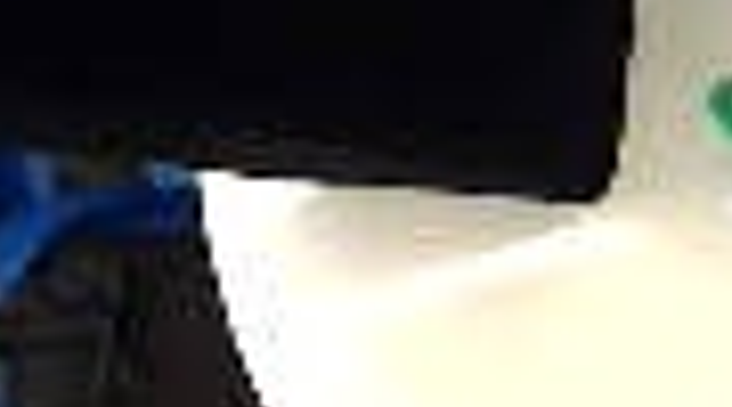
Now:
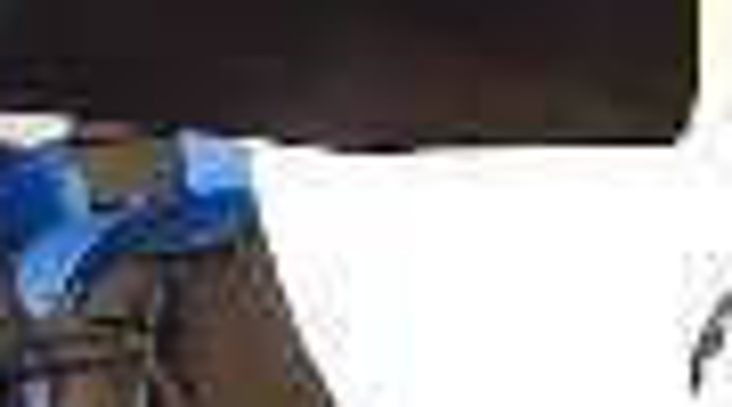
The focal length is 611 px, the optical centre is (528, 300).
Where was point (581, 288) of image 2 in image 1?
[496, 333]
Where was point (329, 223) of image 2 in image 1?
[265, 244]
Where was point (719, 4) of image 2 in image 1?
[647, 60]
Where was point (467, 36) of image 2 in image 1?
[353, 120]
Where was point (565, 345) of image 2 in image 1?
[479, 387]
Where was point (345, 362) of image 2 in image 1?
[275, 382]
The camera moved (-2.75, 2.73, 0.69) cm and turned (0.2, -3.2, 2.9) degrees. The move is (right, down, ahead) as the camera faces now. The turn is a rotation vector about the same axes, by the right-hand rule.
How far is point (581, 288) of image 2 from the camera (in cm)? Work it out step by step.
In image 1: (496, 333)
Lens distortion: small
Without the rotation = (496, 333) rotated by (-0.2, 3.2, -2.9) degrees = (532, 336)
Shift in x = 532 − 581 = -49 px
Pixels from centre = 532 − 528 = 4 px
Depth = (focal length × move right − pixels from centre × move ahead) ÷ shift = (611 × (-2.75) − 4 × 0.69) ÷ (-49) = (-1680.25 − 2.76) ÷ (-49) = -1683.01 ÷ (-49) = 34.3 cm
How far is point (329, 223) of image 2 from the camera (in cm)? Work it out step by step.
In image 1: (265, 244)
Lens distortion: too large to triangulate
Depth ≈ 46.8 cm
